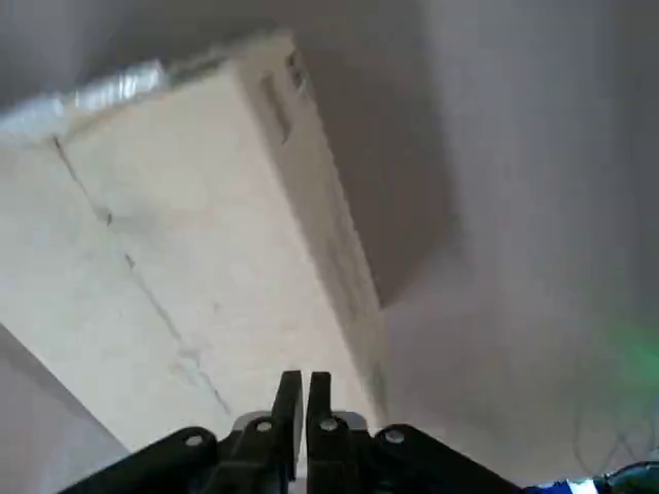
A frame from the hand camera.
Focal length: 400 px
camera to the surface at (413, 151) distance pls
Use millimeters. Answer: 399 mm
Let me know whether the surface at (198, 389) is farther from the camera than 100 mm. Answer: yes
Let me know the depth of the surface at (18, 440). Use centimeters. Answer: 60.8 cm
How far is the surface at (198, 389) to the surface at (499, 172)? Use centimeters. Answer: 34.9 cm
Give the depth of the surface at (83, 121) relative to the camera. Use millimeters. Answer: 209 mm
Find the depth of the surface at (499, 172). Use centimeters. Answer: 40.7 cm
